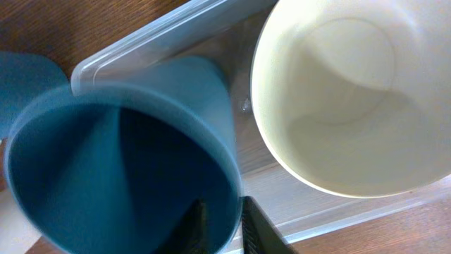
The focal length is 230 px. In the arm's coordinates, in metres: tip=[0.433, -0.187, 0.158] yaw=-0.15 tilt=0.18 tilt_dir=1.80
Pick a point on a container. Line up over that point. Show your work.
Container: at (210, 28)
Where the gripper would land: (235, 115)
Offset right in the picture ≈ -0.026 m
Offset up in the picture ≈ 0.088 m
Picture right, in the arm's axes = (cos(yaw), sin(yaw)) = (cos(-0.15), sin(-0.15)) = (0.989, -0.149)
Picture up, in the arm's axes = (-sin(yaw), cos(yaw)) = (0.149, 0.989)
Move = offset right × picture right + offset up × picture up = -0.026 × (0.989, -0.149) + 0.088 × (0.149, 0.989) = (-0.013, 0.091) m
Target = tip + move = (0.433, -0.187) + (-0.013, 0.091) = (0.420, -0.096) m
Length of the move = √((-0.013)² + 0.091²) = 0.092 m
Lined up already (within 0.02 m)? 0.092 ≥ 0.02, so no
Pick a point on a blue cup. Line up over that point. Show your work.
Blue cup: at (32, 75)
Where the gripper would land: (235, 115)
Offset right in the picture ≈ -0.188 m
Offset up in the picture ≈ 0.045 m
Picture right, in the arm's axes = (cos(yaw), sin(yaw)) = (cos(-0.15), sin(-0.15)) = (0.989, -0.149)
Picture up, in the arm's axes = (-sin(yaw), cos(yaw)) = (0.149, 0.989)
Move = offset right × picture right + offset up × picture up = -0.188 × (0.989, -0.149) + 0.045 × (0.149, 0.989) = (-0.179, 0.073) m
Target = tip + move = (0.433, -0.187) + (-0.179, 0.073) = (0.254, -0.114) m
Length of the move = √((-0.179)² + 0.073²) = 0.193 m
Lined up already (within 0.02 m)? 0.193 ≥ 0.02, so no
